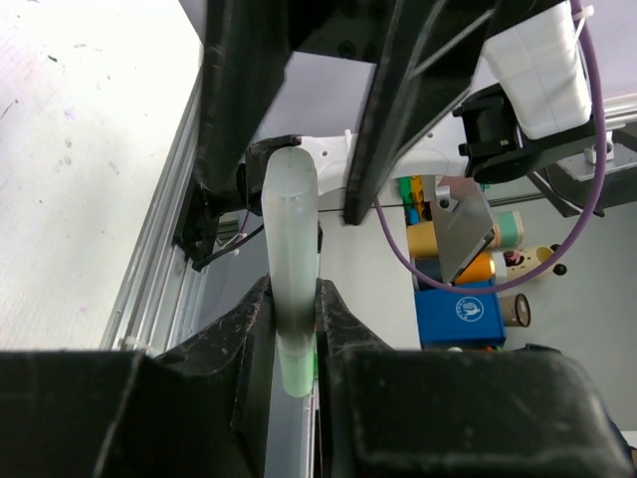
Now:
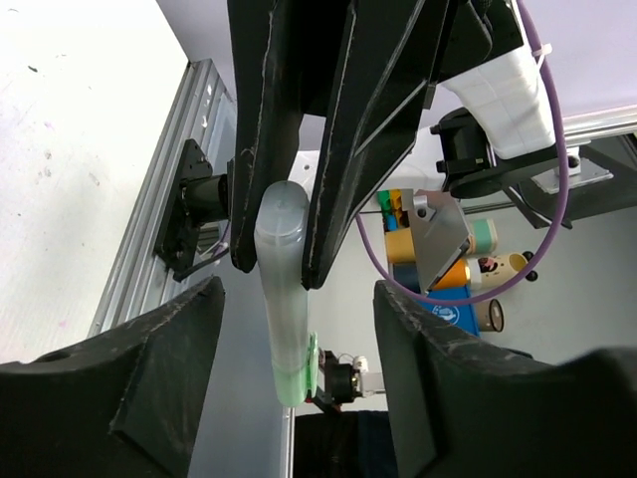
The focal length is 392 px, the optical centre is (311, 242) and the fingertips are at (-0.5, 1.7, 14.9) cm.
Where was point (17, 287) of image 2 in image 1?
[39, 272]
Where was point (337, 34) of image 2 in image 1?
out of view
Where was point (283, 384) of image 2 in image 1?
[289, 370]
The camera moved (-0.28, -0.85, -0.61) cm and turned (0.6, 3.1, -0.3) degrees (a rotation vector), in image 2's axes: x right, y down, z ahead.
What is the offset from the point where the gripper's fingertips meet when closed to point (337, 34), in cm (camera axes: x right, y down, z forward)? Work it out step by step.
Match in image 1: out of view, so can't triangulate
Estimated depth ≈ 13.1 cm
Right of the camera = (x - centre x) * depth / focal length = (337 - 311) * 13.1 / 392 = 0.9 cm
Down from the camera = (y - centre y) * depth / focal length = (34 - 242) * 13.1 / 392 = -7.0 cm
From the fingertips = (right, down, depth) - fingertips = (0.9, -7.0, 13.1) - (-0.5, 1.7, 14.9) = (1.4, -8.7, -1.8) cm
Between the fingers? no
